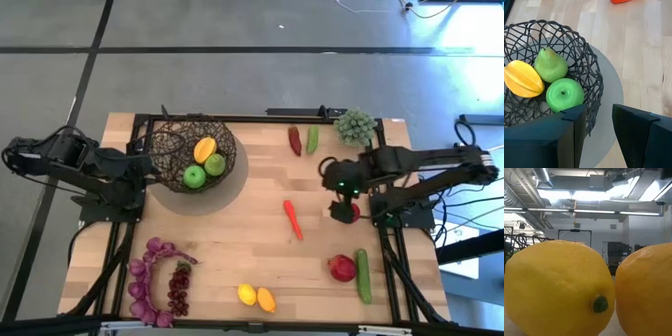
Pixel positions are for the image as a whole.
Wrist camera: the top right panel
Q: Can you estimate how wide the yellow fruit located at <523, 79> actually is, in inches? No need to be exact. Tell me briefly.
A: The yellow fruit located at <523, 79> measures 4 inches across.
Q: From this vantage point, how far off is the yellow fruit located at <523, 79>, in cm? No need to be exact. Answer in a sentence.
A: The camera is separated from the yellow fruit located at <523, 79> by 34 centimeters.
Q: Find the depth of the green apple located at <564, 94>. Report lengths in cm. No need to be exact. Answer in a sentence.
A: In camera coordinates, the green apple located at <564, 94> has a depth of 31 centimeters.
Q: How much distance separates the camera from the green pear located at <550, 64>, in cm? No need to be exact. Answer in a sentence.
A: The z-distance from the camera to the green pear located at <550, 64> is 33 centimeters.
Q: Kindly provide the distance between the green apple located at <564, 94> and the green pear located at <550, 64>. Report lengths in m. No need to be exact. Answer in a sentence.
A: Between the green apple located at <564, 94> and the green pear located at <550, 64>, the distance is 0.07 meters.
